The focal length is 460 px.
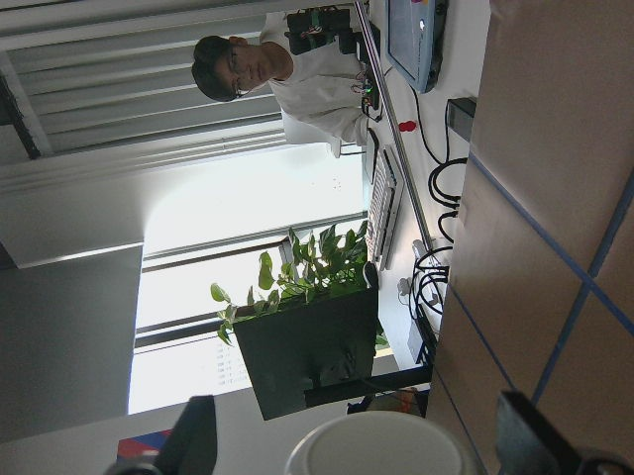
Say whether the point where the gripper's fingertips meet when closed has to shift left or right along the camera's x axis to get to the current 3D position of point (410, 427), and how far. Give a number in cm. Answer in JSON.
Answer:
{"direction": "right", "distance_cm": 1.8}

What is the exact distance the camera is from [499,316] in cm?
60.5

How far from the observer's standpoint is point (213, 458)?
142mm

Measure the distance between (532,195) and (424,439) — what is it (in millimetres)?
401

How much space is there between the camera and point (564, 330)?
0.473 metres

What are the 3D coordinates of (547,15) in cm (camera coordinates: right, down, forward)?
(20.2, -19.7, 40.5)

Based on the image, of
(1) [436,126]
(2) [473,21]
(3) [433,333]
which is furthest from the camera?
(3) [433,333]

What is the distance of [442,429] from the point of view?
15.0cm

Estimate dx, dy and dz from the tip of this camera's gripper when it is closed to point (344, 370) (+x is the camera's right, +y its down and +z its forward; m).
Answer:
(0.051, 0.274, 0.985)

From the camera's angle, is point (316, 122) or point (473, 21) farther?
point (316, 122)

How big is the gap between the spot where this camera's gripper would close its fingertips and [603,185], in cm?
33.0

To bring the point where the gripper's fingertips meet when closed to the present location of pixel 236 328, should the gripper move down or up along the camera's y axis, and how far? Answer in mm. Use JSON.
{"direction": "down", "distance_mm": 127}

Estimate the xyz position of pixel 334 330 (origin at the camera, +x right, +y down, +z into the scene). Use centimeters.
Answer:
(3.4, 20.7, 102.9)

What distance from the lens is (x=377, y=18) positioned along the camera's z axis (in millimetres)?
1059

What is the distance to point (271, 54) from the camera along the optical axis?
4.897 feet

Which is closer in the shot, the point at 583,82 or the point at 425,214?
the point at 583,82

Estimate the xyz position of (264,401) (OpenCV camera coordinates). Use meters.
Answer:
(-0.139, 0.421, 1.182)

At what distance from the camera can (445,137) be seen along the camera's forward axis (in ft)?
2.704

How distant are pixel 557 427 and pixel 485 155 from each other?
0.323m

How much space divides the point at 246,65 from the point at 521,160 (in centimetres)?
115.5

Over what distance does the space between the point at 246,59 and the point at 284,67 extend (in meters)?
0.134

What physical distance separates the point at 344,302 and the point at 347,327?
0.087m

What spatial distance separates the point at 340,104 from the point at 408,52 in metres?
0.771

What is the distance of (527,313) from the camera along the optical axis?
53.5 cm

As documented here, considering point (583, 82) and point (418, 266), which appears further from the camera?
point (418, 266)

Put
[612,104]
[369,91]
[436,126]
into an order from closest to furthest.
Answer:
[612,104] → [436,126] → [369,91]

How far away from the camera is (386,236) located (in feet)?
4.211
